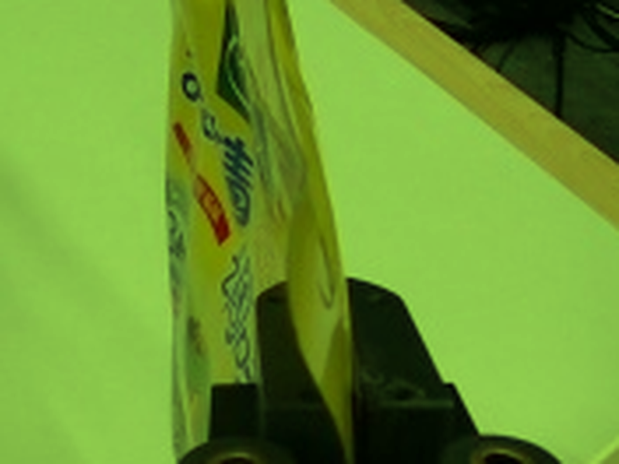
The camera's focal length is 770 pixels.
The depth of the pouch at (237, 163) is 4 inches.
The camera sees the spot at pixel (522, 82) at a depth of 69 inches.
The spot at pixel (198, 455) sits 3 inches from the camera.
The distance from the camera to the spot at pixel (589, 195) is 21 inches.
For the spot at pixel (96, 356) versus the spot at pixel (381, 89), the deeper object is the spot at pixel (381, 89).
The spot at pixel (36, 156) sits 18 inches from the camera.
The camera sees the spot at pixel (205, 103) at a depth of 5 inches.
